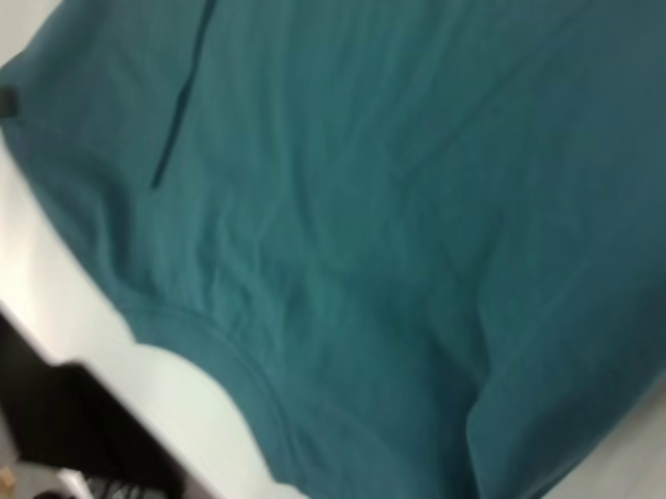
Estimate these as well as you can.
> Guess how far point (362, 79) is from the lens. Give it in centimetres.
29.4 centimetres
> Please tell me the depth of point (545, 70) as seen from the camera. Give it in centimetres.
23.9 centimetres
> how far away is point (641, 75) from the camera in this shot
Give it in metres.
0.216 metres
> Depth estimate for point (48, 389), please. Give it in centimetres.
68.1 centimetres
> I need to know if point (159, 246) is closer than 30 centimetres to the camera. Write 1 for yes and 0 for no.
0
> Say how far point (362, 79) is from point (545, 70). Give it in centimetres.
8.8 centimetres
